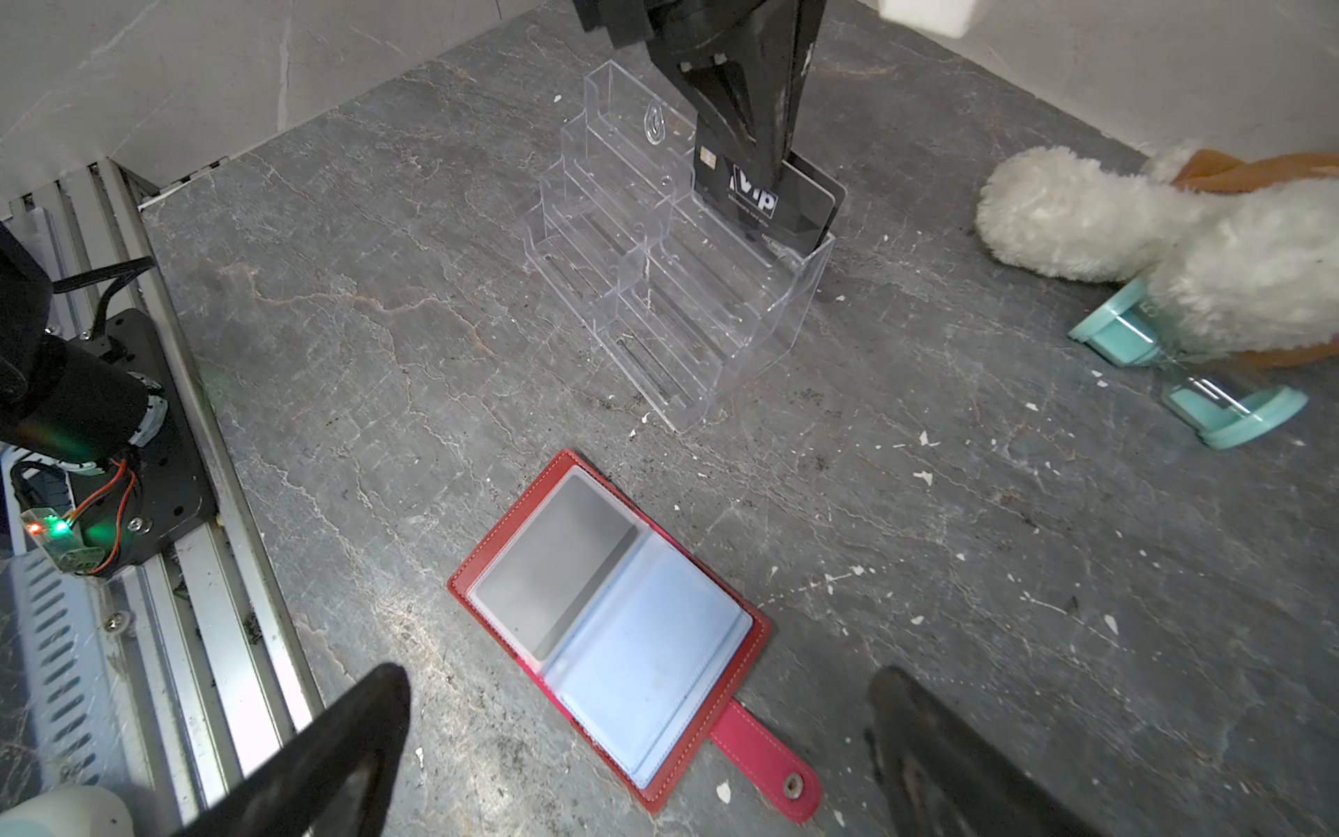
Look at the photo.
**Question:** Test: the grey credit card located at (x=546, y=577) width greater than 30 mm? (Y/N)
**Answer:** Y

**Question:** Tell me which of the red card holder located at (x=764, y=762) and the grey credit card located at (x=546, y=577) is more distant from the lens.
**Answer:** The grey credit card

**Question:** How far is the grey credit card located at (x=546, y=577) to the red card holder located at (x=764, y=762)?
**Answer:** About 141 mm

